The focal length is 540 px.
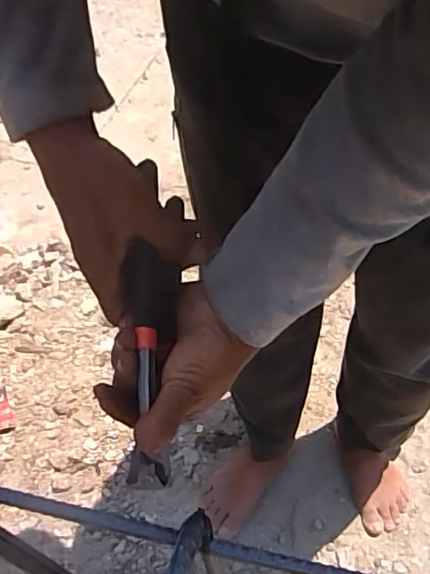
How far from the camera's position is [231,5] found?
413mm

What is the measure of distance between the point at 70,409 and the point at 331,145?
81.4cm

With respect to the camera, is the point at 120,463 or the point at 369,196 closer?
the point at 369,196

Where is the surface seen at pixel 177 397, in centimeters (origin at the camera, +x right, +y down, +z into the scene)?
(-2.3, 7.1, 34.1)

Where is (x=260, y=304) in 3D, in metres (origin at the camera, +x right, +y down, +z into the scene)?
(0.029, 0.012, 0.343)

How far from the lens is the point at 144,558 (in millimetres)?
808

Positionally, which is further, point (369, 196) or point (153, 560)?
point (153, 560)

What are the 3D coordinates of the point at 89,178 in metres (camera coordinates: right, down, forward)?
(-0.078, -0.065, 0.378)

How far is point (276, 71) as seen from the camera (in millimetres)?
464

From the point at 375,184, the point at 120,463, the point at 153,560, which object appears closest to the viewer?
the point at 375,184

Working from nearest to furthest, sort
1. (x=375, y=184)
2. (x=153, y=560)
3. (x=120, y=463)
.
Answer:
(x=375, y=184) < (x=153, y=560) < (x=120, y=463)

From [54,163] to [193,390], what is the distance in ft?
0.564

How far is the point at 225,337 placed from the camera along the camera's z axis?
1.166ft

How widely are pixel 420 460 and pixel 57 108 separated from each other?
0.776 meters

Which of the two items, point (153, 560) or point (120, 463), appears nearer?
point (153, 560)

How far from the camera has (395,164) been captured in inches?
11.29

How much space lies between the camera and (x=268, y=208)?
347 mm

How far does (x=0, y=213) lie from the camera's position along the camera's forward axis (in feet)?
4.554

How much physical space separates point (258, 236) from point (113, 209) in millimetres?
98

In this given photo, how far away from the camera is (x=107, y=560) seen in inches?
32.04

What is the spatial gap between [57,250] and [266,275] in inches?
39.91

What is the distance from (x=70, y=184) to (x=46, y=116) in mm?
41

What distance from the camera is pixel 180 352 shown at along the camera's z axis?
35.5 cm
